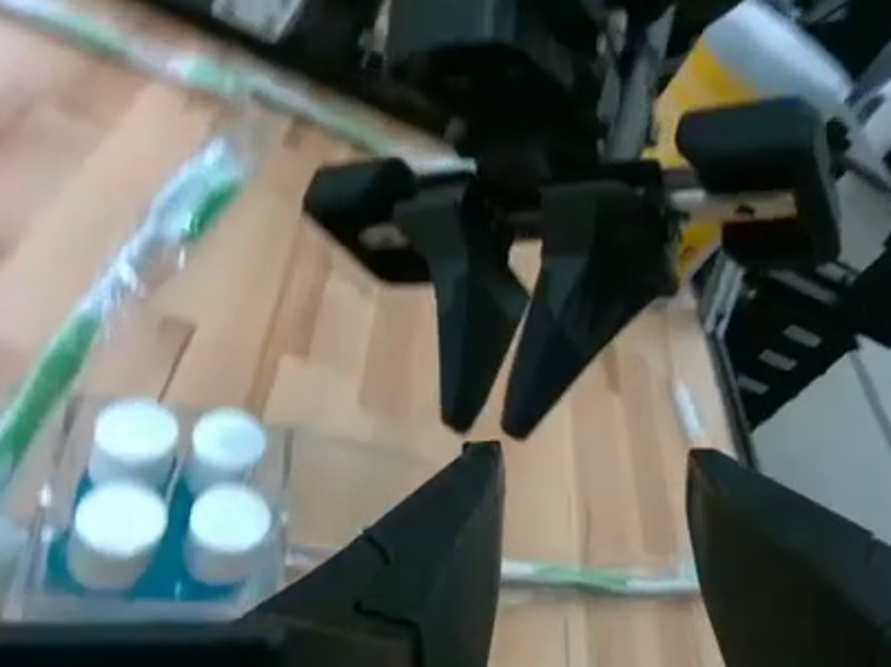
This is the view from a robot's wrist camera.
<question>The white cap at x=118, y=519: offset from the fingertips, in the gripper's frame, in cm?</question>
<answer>You'd move 12.3 cm to the left, 5.4 cm down and 6.9 cm forward.</answer>
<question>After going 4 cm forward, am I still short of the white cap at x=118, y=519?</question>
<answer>yes</answer>
